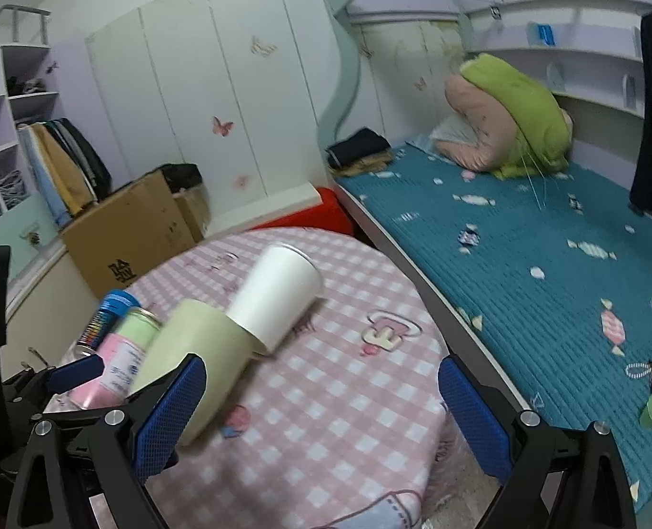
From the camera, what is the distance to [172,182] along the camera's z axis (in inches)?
50.33

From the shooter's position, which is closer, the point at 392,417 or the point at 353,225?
the point at 392,417

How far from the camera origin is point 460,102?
1170 millimetres

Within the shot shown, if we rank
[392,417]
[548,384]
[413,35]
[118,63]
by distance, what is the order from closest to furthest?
[392,417], [548,384], [118,63], [413,35]

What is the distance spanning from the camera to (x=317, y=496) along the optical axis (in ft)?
0.473

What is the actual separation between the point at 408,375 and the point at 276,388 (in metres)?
0.108

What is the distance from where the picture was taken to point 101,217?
85.0cm

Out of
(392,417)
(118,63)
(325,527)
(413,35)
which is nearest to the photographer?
(325,527)

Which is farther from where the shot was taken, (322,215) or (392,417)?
(322,215)

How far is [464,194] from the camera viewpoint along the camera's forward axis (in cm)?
104.6

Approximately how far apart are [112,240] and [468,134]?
1626 millimetres

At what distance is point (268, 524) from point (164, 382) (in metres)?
0.134

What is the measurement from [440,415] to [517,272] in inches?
24.53

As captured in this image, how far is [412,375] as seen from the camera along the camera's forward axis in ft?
0.675

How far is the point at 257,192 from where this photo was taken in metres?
1.696

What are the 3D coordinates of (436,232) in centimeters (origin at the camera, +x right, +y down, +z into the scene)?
(34.9, -10.3, 87.9)

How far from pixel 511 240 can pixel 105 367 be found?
0.939m

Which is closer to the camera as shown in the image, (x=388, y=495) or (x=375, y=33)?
(x=388, y=495)

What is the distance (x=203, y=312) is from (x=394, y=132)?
177.1cm

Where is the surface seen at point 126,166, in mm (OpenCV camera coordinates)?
(-1152, -585, 1353)

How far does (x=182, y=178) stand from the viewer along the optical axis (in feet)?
4.395

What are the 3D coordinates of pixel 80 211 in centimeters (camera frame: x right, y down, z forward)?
(-112.6, -25.9, 98.9)

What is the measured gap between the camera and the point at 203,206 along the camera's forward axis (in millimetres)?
1583
